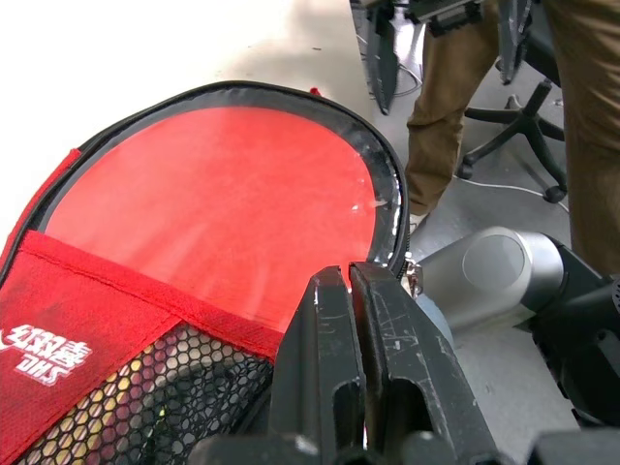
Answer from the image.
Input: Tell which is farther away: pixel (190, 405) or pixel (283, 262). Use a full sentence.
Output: Measured from the camera, the farther of pixel (190, 405) and pixel (283, 262) is pixel (283, 262).
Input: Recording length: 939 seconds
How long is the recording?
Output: 939 seconds
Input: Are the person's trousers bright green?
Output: No, they're brown.
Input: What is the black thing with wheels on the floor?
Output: It is the base of a wheeled chair.
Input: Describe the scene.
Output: A black gripper points toward a rounded red and black case with a mesh section, lying on a pale surface. In the background, someone in brown trousers stands on a grey floor near the base of a wheeled chair. Silver and black machine parts are visible on the right.
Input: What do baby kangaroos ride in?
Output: Baby kangaroos ride in their mother's pouch.
